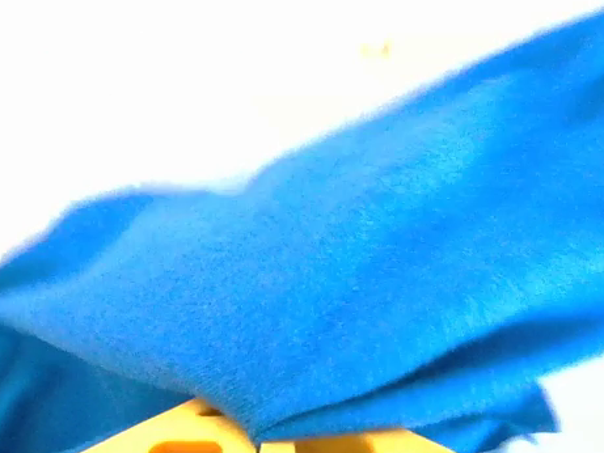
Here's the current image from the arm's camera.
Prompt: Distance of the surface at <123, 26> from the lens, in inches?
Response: about 11.5 in

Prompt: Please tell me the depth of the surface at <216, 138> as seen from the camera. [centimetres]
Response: about 28.7 cm

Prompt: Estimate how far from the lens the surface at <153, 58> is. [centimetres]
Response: about 29.1 cm

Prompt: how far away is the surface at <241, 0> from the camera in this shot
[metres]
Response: about 0.328 m

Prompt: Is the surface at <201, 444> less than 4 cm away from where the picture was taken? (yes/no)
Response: no

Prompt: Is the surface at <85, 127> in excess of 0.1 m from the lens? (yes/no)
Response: yes

